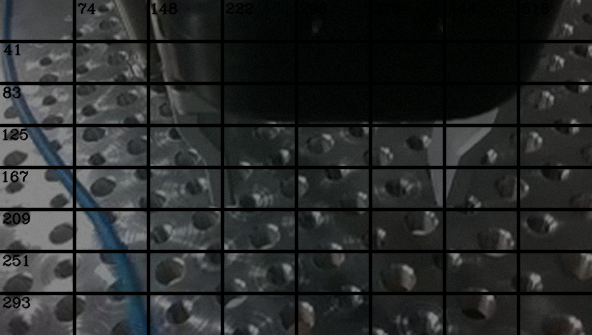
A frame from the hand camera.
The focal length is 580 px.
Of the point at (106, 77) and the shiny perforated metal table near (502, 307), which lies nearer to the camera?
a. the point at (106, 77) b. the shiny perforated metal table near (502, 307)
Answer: b
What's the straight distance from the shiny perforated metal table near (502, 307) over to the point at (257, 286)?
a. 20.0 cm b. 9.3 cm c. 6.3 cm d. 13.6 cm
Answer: c
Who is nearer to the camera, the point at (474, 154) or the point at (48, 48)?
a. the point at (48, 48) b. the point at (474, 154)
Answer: b
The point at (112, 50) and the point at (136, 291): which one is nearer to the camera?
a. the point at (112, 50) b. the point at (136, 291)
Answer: b
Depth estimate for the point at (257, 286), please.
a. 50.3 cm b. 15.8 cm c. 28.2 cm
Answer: b
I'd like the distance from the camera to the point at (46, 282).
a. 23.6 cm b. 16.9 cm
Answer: b
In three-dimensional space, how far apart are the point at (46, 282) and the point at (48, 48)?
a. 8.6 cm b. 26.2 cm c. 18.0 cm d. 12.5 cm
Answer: d
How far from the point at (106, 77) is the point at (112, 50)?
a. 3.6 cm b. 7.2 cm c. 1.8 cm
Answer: c
